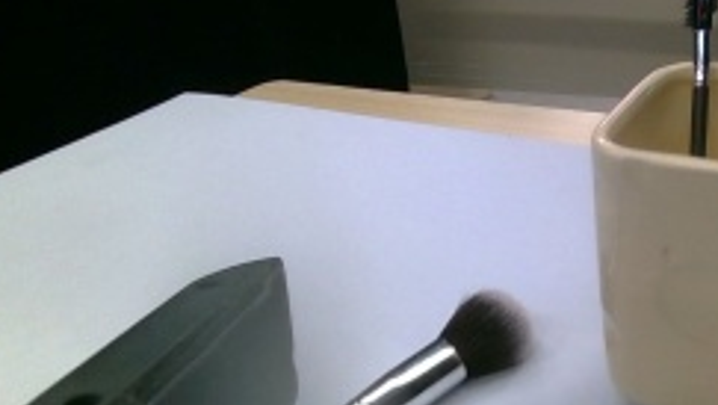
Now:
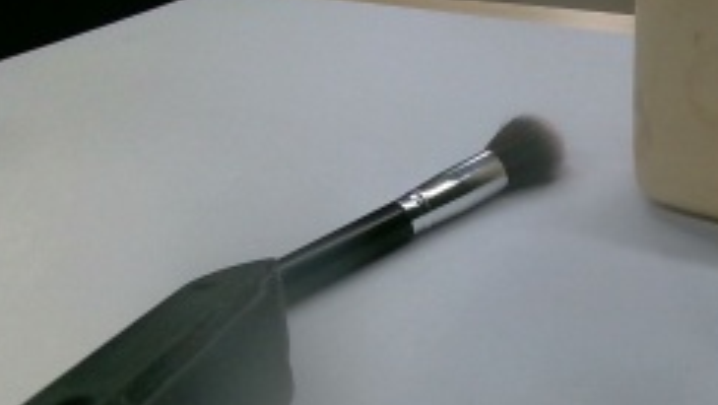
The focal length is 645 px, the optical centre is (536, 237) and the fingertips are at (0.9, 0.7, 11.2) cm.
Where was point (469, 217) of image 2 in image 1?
out of view
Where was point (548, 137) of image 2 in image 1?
[510, 321]
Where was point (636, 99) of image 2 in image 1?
[603, 298]
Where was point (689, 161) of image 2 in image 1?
[667, 370]
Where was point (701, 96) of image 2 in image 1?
[675, 308]
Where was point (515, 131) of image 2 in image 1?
[473, 315]
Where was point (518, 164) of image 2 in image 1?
[477, 352]
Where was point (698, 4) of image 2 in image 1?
[665, 220]
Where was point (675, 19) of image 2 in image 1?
[639, 230]
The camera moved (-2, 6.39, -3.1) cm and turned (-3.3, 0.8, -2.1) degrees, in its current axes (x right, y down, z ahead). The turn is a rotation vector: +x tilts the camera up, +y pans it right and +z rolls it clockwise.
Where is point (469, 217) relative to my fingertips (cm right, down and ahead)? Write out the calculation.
In image 1: out of view, so can't triangulate
Estimated depth ≈ 28.4 cm
Right of the camera = (x − centre x) × depth / focal length = (469 − 536) × 28.4 / 645 = -3.0 cm
Down from the camera = (y − centre y) × depth / focal length = (217 − 237) × 28.4 / 645 = -0.9 cm
Offset = (right, down, depth) − fingertips = (-3.0, -0.9, 28.4) − (0.9, 0.7, 11.2) = (-3.9, -1.6, 17.2) cm
Between the fingers? no
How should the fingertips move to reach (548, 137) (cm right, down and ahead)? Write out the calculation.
In image 1: (510, 321)
Lens distortion: small
Without the rotation = (510, 321) rotated by (3.3, -0.8, 2.1) degrees = (499, 282)
Parallax in y = 282 − 137 = 145 px
Pixels from centre = 282 − 237 = 45 px
Depth = (focal length × move down − pixels from centre × move ahead) / parallax = (645 × 6.39 − 45 × (-3.1)) / 145 = (4121.55 − (-139.5)) / 145 = 4261.05 / 145 = 29.4 cm
Right of the camera = (x − centre x) × depth / focal length = (548 − 536) × 29.4 / 645 = 0.5 cm
Down from the camera = (y − centre y) × depth / focal length = (137 − 237) × 29.4 / 645 = -4.6 cm
Offset = (right, down, depth) − fingertips = (0.5, -4.6, 29.4) − (0.9, 0.7, 11.2) = (-0.4, -5.3, 18.2) cm
Between the fingers? no
